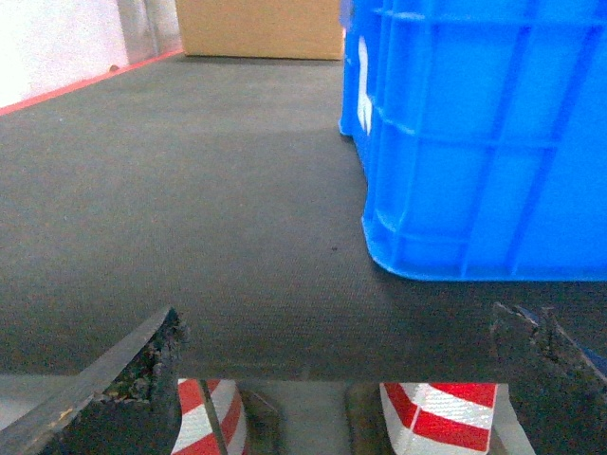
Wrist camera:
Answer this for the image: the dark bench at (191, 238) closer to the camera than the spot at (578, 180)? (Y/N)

N.

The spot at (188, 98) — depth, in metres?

Roughly 0.670 metres from the viewpoint.

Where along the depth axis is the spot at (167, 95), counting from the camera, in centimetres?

68.2 centimetres.

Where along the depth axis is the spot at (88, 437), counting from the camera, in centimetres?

The spot at (88, 437) sits about 6.4 centimetres away.

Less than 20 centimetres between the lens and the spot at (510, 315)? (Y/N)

Y.

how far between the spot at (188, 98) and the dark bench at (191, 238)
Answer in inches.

Estimated: 19.0 inches.

